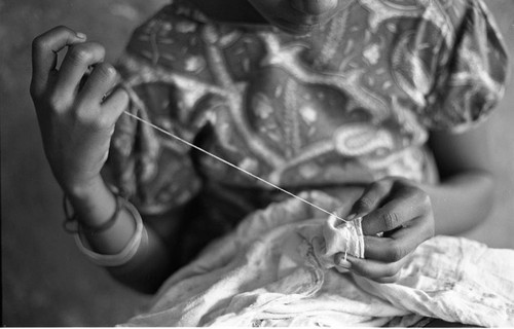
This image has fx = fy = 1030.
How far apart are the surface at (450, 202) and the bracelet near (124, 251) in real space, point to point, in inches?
12.0 in
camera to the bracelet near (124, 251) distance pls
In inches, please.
37.4 in
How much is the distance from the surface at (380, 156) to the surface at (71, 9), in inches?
12.7 in
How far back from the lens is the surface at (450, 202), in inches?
37.5 in
